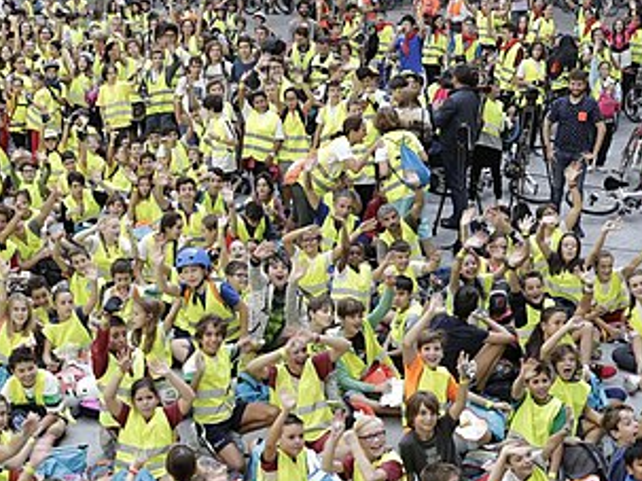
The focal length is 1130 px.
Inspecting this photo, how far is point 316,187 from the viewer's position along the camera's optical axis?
12.0 metres

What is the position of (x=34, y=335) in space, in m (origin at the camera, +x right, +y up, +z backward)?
(-2.32, -0.77, -9.00)

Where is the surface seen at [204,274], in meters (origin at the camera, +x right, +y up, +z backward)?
(-0.94, -0.28, -9.01)

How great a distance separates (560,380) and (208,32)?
556 inches

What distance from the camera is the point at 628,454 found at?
6.14 metres

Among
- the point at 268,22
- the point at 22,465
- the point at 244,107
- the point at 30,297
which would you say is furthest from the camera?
the point at 268,22

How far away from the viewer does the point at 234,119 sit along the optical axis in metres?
14.0

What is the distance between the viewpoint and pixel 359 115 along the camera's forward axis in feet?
40.5

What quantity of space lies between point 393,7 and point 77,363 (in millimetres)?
21763

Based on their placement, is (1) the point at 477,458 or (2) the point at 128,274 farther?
(2) the point at 128,274

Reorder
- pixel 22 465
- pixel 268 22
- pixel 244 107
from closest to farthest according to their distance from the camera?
pixel 22 465 → pixel 244 107 → pixel 268 22

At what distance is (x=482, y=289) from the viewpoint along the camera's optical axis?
925 cm

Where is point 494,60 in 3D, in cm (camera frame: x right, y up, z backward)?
(254, 262, -1715)

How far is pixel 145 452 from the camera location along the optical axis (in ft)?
23.3

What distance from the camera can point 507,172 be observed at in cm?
1504

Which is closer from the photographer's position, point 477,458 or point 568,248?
point 477,458

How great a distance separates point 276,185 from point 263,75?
2.59 meters

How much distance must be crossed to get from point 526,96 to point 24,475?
11076 mm

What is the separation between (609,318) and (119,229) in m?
4.46

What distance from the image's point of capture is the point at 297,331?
28.4ft

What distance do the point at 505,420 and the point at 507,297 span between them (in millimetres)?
1106

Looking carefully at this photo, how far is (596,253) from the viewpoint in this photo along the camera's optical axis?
9570 mm

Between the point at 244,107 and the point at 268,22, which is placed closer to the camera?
the point at 244,107
